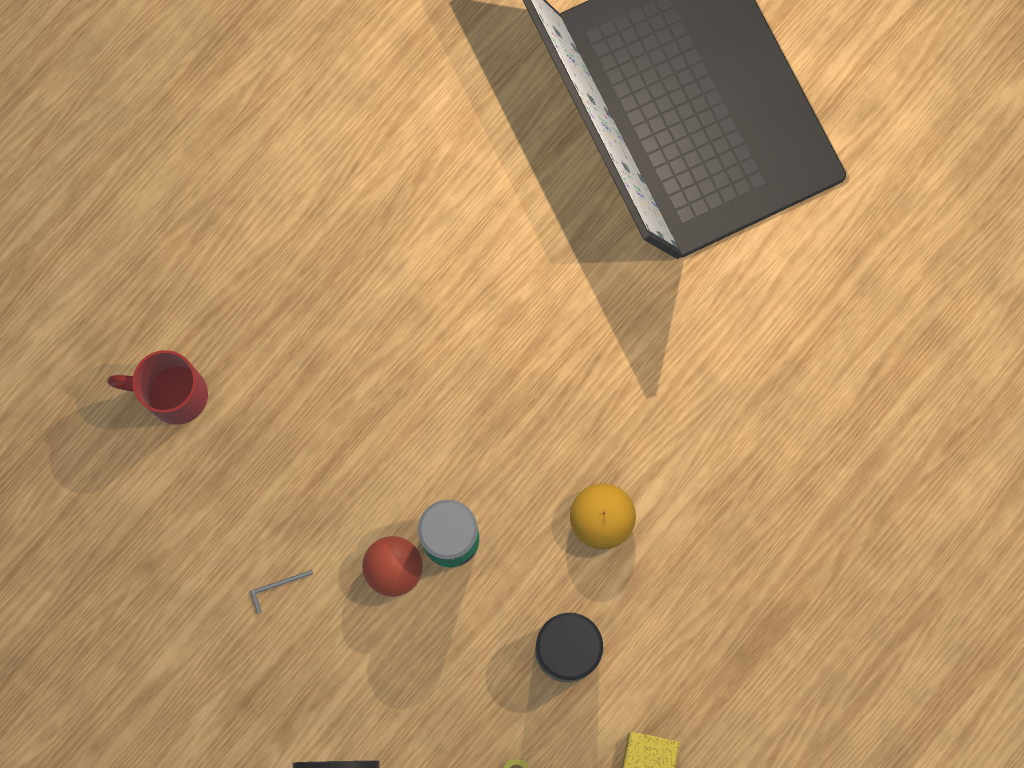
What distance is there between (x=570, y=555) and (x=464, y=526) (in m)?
0.173

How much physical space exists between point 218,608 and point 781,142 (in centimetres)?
86.3

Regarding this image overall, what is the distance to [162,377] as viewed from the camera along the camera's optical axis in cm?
235.6

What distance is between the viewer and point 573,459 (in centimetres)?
234.2

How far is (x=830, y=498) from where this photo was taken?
2.334 meters

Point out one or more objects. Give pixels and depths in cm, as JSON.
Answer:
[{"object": "mug", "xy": [166, 387], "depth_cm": 235.4}]

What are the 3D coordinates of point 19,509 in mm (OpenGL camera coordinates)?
(-574, -146, -2334)

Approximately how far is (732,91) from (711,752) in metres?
0.782

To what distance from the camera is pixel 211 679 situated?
2300 mm

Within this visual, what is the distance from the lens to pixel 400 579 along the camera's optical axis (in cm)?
225.6

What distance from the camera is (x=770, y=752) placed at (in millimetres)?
2284

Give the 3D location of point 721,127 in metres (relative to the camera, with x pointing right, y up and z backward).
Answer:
(0.251, 0.307, -2.398)

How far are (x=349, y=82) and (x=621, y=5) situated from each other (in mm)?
342

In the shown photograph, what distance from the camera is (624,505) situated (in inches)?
89.39

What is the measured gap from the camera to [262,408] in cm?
235.3
